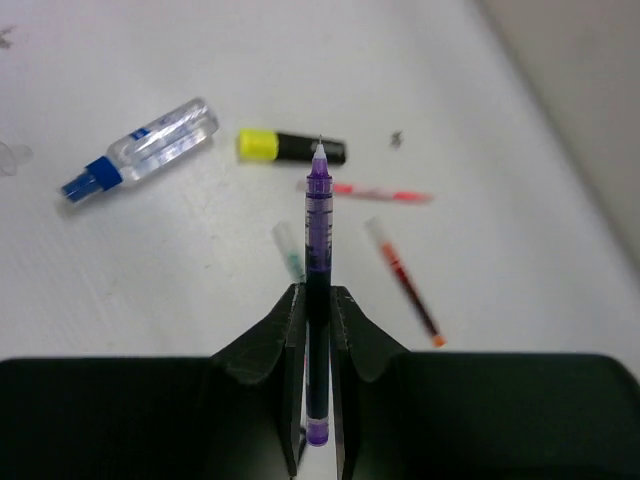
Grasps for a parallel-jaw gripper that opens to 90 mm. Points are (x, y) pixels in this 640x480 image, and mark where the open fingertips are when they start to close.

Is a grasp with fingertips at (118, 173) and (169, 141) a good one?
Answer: No

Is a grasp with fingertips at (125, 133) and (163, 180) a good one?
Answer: Yes

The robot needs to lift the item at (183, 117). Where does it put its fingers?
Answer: [[122, 131], [165, 181]]

